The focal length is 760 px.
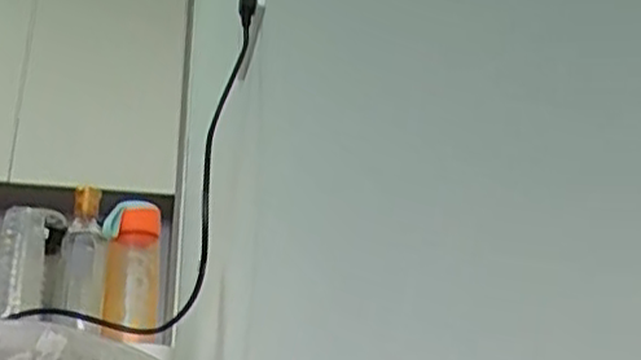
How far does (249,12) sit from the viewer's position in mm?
929

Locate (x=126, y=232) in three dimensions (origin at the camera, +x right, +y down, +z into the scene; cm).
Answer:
(-26.2, 7.1, 103.6)

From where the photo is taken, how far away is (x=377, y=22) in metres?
0.508

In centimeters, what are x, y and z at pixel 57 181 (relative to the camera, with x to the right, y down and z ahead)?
(-73.9, 0.5, 216.4)

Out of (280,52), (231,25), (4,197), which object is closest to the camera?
(280,52)

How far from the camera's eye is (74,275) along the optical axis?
1054mm

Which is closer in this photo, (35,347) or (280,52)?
(35,347)

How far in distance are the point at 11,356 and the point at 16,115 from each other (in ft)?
5.854

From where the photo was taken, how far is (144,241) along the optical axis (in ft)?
3.404

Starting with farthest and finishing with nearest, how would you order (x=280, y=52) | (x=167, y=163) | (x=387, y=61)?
1. (x=167, y=163)
2. (x=280, y=52)
3. (x=387, y=61)

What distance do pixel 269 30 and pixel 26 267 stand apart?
1.496ft

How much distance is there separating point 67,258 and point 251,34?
406 mm

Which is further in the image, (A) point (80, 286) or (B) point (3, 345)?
(A) point (80, 286)

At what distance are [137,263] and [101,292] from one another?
0.064 m

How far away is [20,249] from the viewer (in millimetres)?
991

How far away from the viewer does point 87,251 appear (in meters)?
1.051

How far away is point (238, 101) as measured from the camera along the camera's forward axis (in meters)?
1.008

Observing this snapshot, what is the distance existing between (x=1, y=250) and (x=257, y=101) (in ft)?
1.268

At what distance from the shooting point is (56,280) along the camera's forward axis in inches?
41.25

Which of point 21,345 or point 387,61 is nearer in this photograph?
point 387,61

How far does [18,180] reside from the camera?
2203 mm

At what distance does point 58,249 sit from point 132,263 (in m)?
0.109

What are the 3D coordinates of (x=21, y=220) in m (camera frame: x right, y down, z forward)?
(-0.392, 0.053, 1.009)
